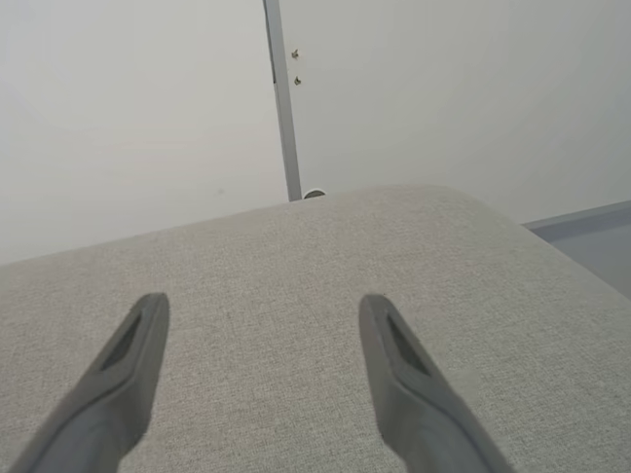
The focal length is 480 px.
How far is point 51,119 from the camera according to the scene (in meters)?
0.58

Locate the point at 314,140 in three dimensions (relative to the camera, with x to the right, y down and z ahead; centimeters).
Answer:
(-0.3, -14.6, 73.9)

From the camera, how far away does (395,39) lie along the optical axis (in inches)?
27.89

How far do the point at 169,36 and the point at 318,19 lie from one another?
0.679 feet

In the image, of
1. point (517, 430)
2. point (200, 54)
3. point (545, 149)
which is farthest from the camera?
point (545, 149)

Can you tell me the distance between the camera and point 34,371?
0.31 m

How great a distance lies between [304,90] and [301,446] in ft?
1.78

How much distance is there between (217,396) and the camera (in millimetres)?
290

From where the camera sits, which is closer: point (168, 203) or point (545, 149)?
point (168, 203)

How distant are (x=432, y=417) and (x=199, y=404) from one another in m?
0.23

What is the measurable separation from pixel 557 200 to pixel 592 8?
33.2cm

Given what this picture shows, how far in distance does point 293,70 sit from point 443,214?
32.5cm

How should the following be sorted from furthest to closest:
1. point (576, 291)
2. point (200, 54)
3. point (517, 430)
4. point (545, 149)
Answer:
point (545, 149) > point (200, 54) > point (576, 291) > point (517, 430)

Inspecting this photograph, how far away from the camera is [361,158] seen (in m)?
0.78

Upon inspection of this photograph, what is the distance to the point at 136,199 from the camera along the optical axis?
0.67 metres

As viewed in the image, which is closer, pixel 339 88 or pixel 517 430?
pixel 517 430

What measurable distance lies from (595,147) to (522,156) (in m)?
0.15

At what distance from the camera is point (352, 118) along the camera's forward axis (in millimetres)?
743

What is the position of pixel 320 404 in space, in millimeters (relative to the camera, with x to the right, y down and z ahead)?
(3, 98, 286)

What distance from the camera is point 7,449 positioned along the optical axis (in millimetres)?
260

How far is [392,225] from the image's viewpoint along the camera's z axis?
1.559ft

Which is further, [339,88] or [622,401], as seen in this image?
[339,88]

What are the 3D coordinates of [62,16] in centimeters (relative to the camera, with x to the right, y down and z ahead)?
(-30.2, -26.5, 53.6)
